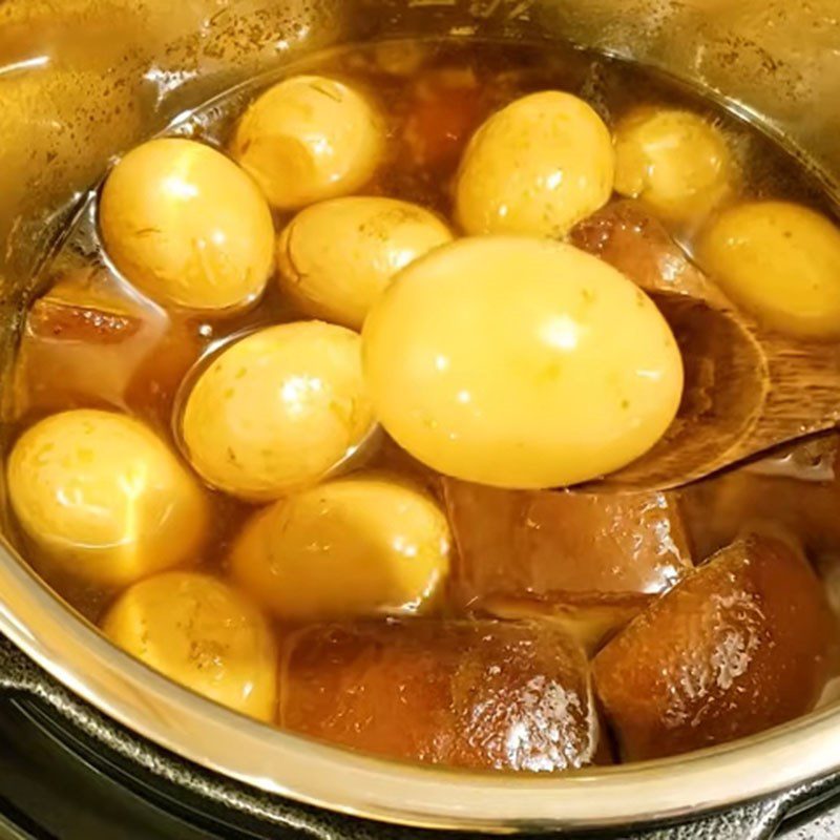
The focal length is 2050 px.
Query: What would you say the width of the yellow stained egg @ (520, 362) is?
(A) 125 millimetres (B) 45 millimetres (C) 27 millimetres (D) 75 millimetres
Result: B
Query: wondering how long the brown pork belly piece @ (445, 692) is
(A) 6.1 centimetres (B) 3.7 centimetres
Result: A
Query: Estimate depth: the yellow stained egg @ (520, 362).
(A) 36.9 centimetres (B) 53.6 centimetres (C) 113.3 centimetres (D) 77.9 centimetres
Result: A
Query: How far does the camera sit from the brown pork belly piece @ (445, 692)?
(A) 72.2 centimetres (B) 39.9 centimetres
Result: B
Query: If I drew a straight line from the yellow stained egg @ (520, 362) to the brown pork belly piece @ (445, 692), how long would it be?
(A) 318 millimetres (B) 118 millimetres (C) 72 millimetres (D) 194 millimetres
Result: C
